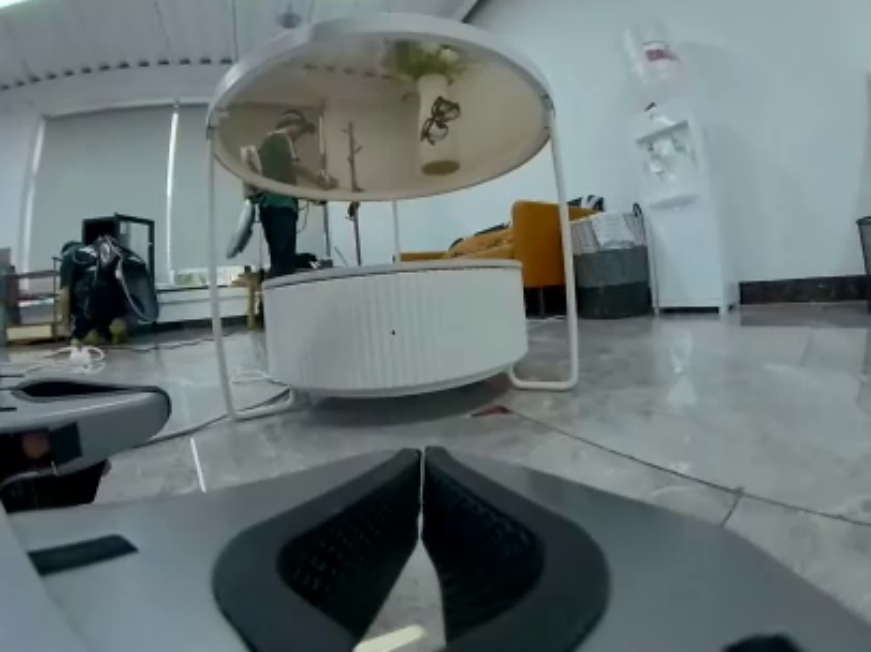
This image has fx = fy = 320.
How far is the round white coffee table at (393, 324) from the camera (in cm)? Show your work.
Physical size ≈ 14.7 cm
Edge pixels: (391, 267), (397, 395)
Size in pixels = √((397 - 391)² + (395 - 267)²) = 128 px
Depth = focal length × physical size / size in pixels = 320 × 14.7 / 128 = 36.8 cm
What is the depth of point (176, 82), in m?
2.699
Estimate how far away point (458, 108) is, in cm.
47.6
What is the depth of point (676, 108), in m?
0.972
